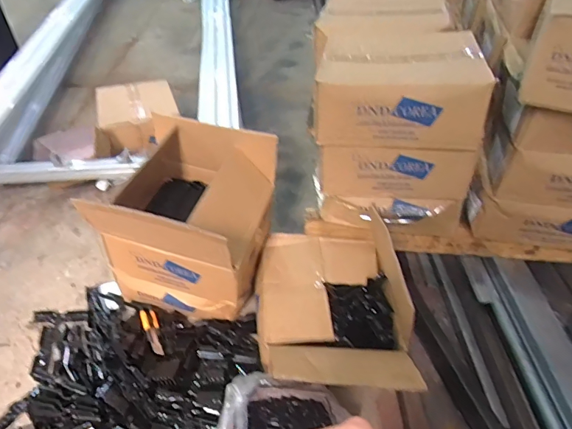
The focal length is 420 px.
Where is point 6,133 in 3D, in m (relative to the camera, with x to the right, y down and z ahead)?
(-0.946, -0.275, 1.374)

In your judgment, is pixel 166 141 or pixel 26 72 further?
pixel 26 72

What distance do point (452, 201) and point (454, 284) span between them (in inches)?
9.80

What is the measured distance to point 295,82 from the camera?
1941 mm

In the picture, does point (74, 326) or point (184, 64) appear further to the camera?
point (184, 64)

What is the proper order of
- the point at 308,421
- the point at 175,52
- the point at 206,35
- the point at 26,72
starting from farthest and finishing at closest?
the point at 175,52
the point at 206,35
the point at 26,72
the point at 308,421

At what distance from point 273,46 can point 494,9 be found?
1.268 meters

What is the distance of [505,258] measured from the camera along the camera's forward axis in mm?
1124

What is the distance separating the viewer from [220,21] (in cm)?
195.1

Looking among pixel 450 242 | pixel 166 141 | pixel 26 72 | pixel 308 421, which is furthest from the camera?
pixel 26 72

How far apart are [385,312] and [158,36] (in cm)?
194.6

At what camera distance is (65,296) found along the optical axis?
3.409 feet

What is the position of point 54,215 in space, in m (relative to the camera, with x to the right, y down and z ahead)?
(-0.715, 0.003, 1.259)

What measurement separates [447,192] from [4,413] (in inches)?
41.07

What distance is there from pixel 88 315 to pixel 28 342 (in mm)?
142

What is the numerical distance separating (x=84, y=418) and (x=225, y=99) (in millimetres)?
1037

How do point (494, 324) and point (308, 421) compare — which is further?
point (494, 324)

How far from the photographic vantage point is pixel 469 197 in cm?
102.9

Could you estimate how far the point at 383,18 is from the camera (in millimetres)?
1121

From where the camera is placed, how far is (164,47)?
211.8 centimetres

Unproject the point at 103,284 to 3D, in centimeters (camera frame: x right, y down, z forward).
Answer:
(-47.5, 18.3, 106.9)

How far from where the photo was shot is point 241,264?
35.97 inches

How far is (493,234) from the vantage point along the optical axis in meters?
1.051
